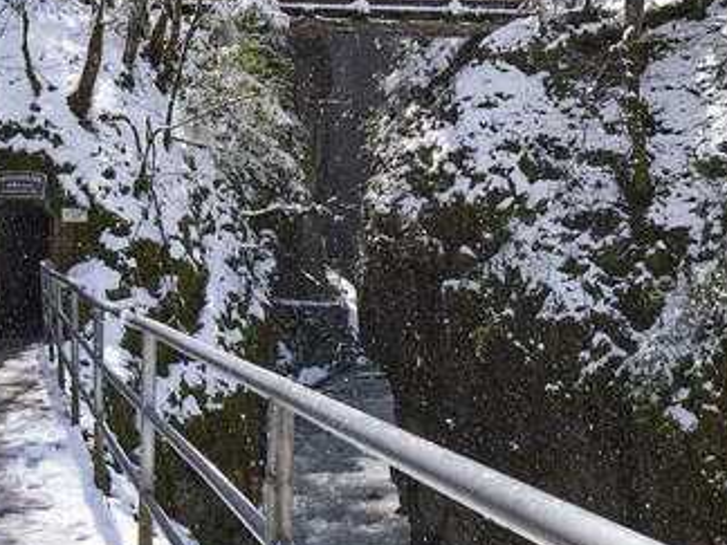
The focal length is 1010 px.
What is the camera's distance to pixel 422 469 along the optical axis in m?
1.93

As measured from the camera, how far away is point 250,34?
20996 millimetres

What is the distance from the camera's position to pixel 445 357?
17.3 metres

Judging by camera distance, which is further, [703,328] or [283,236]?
[283,236]

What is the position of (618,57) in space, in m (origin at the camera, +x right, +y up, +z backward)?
(4.32, 3.69, -17.84)

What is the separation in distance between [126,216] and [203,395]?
14.3ft

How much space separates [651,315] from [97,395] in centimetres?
981

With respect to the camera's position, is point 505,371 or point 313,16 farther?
point 313,16

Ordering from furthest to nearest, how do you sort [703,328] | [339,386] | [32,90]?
1. [339,386]
2. [32,90]
3. [703,328]

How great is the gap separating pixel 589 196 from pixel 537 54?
4158 millimetres

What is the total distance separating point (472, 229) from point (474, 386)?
2612 mm

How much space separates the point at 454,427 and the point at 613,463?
3.18 m

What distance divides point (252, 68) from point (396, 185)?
4531 millimetres

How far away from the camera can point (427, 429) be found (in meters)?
17.7

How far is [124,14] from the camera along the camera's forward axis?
841 inches

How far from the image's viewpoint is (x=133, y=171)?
1931 centimetres

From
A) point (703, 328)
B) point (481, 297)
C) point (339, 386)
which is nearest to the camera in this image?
point (703, 328)

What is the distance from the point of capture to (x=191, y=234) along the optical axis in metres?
19.1

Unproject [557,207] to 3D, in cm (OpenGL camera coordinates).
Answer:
(307, 105, -1664)

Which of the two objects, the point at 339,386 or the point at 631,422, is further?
the point at 339,386

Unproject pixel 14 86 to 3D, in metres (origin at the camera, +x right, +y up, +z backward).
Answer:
(-6.95, 3.71, -19.53)

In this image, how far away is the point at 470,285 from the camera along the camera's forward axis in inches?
659

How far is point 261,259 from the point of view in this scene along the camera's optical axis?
21.5m
